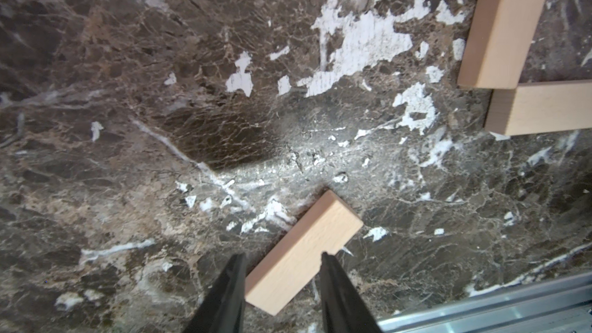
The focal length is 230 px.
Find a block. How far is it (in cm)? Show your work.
Position in the image: (330, 222)
Opposite edges: (253, 305), (347, 205)
Apparent size = sqrt((347 - 253)^2 + (305 - 205)^2) = 137 px
Real size ≈ 9.0 cm
Depth = focal length * real size / apparent size = 230 * 9.0 / 137 = 15.1 cm
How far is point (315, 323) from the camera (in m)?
0.19
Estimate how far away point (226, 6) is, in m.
0.11
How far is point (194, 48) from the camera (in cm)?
11.7
